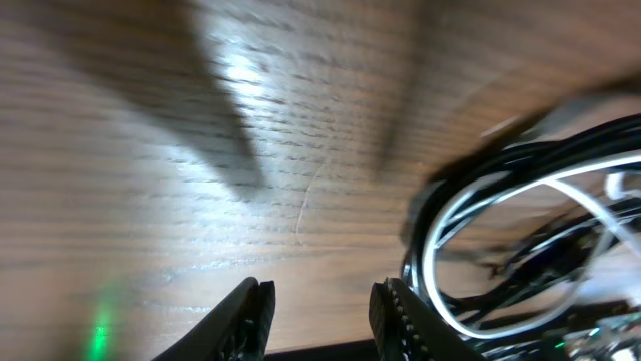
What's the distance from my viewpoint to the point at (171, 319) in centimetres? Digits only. 17.1
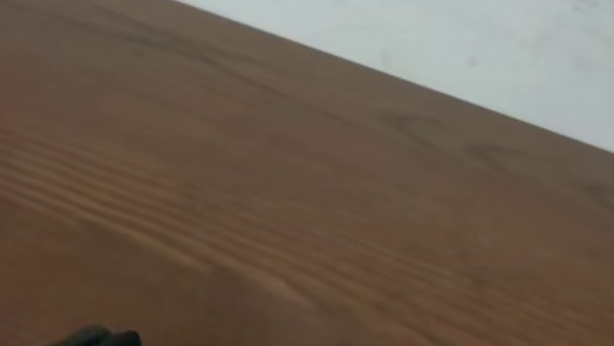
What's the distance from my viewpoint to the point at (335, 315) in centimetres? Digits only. 32.2
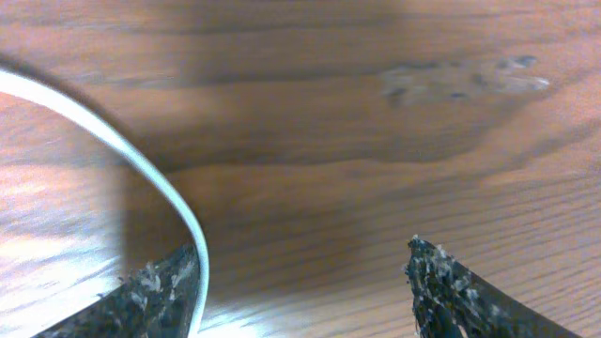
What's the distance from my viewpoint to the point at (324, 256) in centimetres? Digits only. 10.9
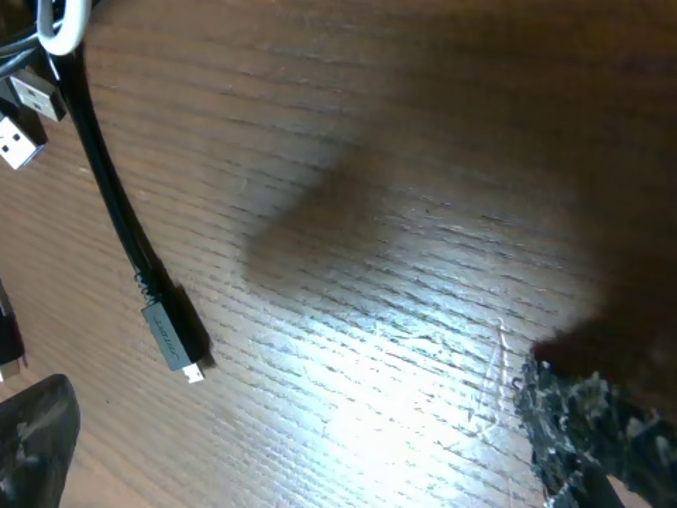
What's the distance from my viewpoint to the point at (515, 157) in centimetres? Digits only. 8.7
